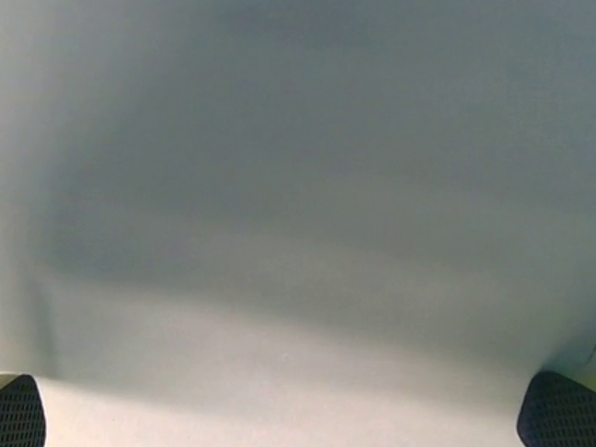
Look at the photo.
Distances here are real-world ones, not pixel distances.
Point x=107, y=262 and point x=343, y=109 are 4.7 cm apart.
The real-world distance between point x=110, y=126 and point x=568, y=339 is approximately 8.0 cm.
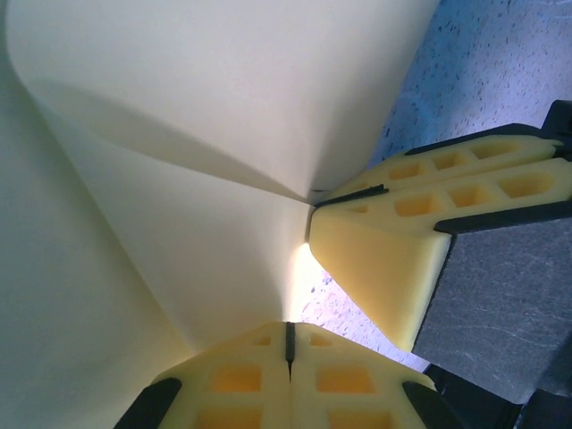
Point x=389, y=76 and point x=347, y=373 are 8.5 cm apart.
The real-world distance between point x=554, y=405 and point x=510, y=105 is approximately 26.8 cm.
